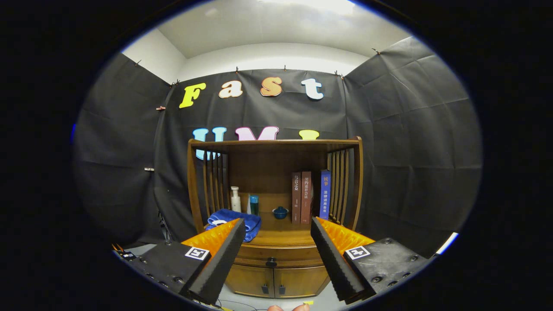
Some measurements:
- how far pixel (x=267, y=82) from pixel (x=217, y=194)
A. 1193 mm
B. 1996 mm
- A
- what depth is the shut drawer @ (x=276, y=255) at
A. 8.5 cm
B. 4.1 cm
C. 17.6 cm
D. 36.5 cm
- D
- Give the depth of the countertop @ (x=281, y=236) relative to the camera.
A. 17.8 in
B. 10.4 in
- A
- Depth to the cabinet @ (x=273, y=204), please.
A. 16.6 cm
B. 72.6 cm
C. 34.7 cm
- B
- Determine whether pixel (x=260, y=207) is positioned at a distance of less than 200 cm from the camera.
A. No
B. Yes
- B
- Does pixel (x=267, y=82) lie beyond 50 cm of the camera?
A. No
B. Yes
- B
